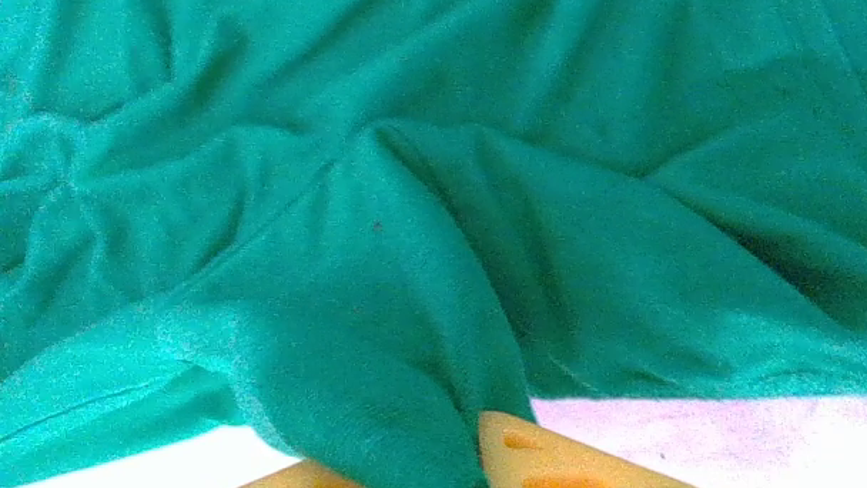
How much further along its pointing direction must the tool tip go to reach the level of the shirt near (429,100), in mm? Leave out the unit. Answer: 105
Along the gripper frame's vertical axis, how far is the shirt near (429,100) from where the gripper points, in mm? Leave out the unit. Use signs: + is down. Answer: -32
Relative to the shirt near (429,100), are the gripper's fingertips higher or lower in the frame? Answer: lower
